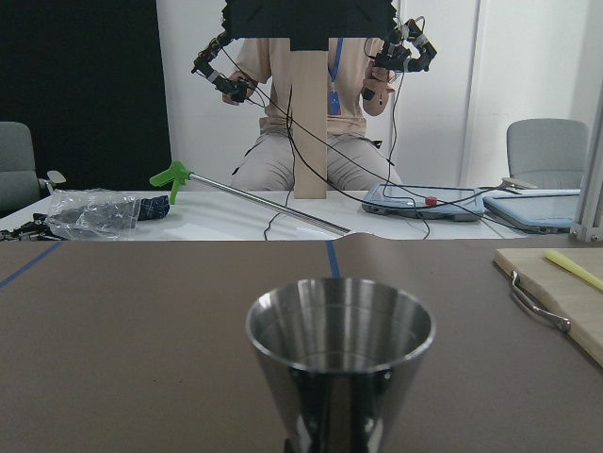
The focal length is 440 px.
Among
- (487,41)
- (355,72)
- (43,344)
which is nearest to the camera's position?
(43,344)

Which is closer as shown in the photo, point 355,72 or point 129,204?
point 129,204

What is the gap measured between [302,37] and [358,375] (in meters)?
1.083

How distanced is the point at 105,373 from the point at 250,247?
0.293m

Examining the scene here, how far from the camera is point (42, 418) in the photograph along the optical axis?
319 mm

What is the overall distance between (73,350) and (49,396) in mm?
62

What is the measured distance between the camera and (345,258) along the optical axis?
0.594m

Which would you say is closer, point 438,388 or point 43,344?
point 438,388

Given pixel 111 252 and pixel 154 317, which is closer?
pixel 154 317

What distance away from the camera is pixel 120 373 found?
36.8cm

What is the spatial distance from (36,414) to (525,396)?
37.1 cm

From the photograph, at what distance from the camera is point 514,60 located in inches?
95.89

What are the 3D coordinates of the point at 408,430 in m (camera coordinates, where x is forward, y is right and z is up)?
(0.308, 0.075, -0.142)

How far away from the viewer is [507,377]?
14.20 inches

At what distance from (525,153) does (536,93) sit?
0.607 m

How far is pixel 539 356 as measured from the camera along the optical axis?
38.8 centimetres

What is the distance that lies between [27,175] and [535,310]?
2.389 metres

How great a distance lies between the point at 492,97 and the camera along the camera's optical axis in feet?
8.181

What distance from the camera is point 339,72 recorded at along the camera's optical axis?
1.656m

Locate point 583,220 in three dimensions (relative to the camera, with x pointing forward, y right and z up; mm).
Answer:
(628, 405, 12)

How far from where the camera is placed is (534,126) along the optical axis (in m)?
2.099

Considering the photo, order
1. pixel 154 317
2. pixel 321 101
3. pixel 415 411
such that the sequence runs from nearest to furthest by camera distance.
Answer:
1. pixel 415 411
2. pixel 154 317
3. pixel 321 101

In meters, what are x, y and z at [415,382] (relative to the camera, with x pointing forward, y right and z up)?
(0.355, 0.092, -0.124)
